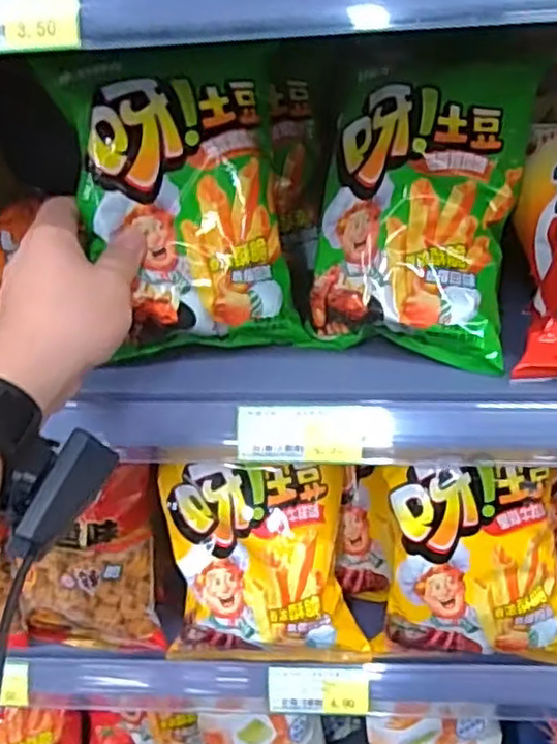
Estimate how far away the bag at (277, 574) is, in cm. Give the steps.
Endpoints: (170, 647), (371, 647)
Physical size ~ 16.3 cm
Apparent size = 371 - 170 = 201 px
Focal length ~ 700 px
Distance = focal length * physical size / apparent size = 700 * 16.3 / 201 = 56.8 cm
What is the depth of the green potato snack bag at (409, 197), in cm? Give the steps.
Endpoints: (471, 60), (434, 361)
Physical size ~ 21.4 cm
Apparent size = sqrt((471 - 434)**2 + (361 - 60)**2) = 303 px
Distance = focal length * physical size / apparent size = 700 * 21.4 / 303 = 49.4 cm
